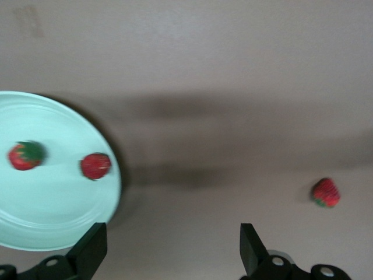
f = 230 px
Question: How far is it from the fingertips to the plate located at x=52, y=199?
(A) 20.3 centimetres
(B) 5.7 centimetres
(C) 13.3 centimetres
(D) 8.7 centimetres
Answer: A

